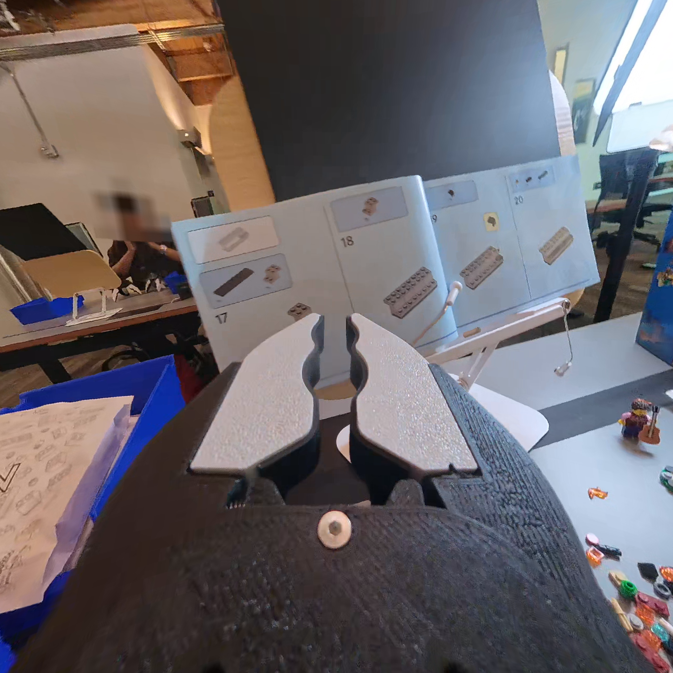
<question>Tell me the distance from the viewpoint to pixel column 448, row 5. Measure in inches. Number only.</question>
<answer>8.9</answer>
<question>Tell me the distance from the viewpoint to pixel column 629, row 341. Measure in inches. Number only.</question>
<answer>18.2</answer>
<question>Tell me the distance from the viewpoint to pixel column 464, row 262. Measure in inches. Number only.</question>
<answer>9.4</answer>
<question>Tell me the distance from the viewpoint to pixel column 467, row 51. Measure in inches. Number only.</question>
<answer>9.2</answer>
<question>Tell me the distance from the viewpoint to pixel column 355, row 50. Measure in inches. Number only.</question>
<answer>8.0</answer>
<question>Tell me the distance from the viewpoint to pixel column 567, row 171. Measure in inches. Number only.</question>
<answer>10.8</answer>
